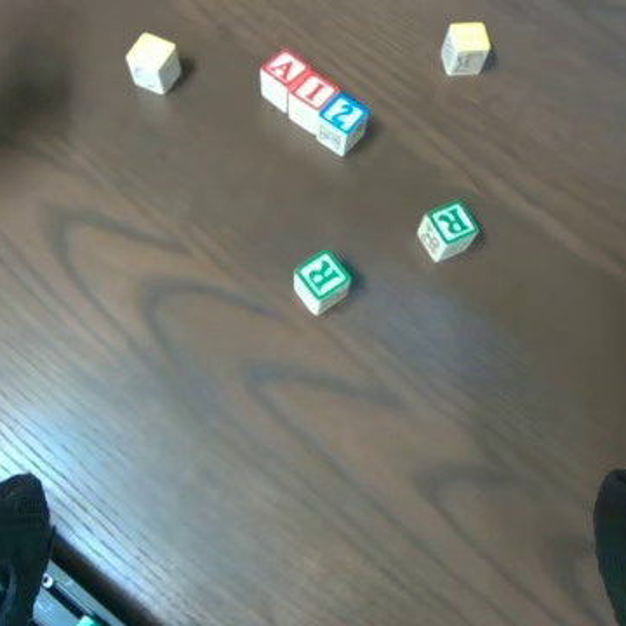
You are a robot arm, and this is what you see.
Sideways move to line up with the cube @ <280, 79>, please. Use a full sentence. The side offset from the fingertips to the cube @ <280, 79> works out to 28 mm to the left.
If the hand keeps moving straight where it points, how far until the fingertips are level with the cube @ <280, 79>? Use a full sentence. Along where the gripper points, the separation between its tips and the cube @ <280, 79> is 408 mm.
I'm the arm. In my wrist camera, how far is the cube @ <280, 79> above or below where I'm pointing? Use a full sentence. In the gripper's frame, the cube @ <280, 79> sits relative to its pointing line, up or down, at 53 mm up.
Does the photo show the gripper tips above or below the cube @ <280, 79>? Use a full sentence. In the photo, the gripper tips are below the cube @ <280, 79>.
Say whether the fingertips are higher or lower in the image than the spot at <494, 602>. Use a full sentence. In the image, the fingertips appear higher than the spot at <494, 602>.
